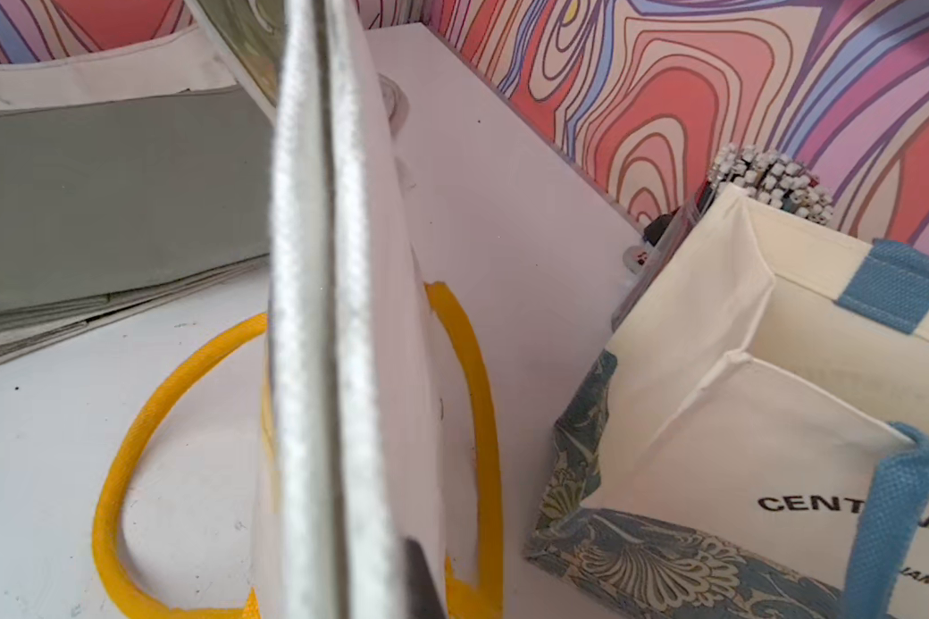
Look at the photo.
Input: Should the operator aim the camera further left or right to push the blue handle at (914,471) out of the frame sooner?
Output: left
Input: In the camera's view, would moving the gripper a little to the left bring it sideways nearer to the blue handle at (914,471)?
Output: no
